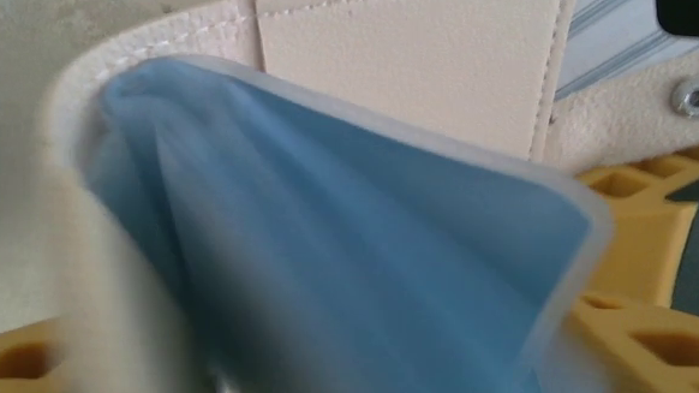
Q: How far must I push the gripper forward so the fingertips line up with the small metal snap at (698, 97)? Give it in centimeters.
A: roughly 3 centimeters
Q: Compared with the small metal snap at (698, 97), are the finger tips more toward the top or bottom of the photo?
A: bottom
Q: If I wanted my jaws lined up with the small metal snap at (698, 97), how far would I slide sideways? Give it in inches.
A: 3 inches right
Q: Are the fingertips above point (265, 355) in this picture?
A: yes
